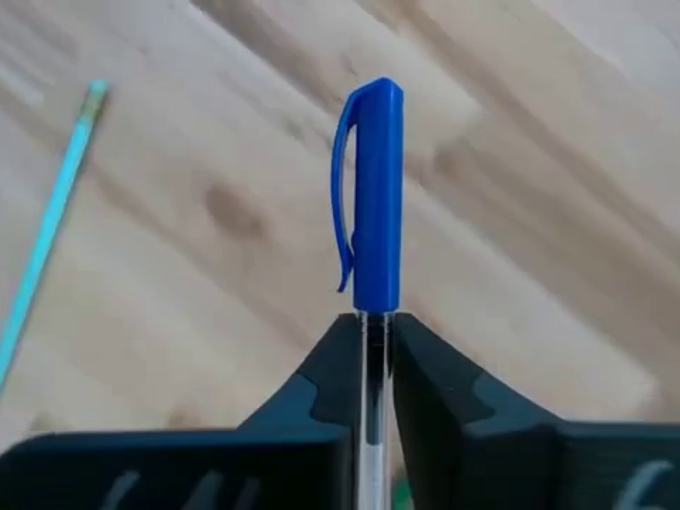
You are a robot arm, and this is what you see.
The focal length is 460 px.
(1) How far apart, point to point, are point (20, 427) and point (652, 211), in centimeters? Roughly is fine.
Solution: 33 cm.
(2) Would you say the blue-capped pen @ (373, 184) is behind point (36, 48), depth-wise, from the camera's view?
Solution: No.
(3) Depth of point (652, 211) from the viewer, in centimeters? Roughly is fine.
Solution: 20 cm.
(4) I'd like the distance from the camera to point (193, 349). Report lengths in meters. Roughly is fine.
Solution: 0.23 m.
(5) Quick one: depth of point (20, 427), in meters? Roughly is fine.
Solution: 0.25 m.
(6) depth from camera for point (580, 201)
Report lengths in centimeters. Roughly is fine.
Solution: 20 cm.
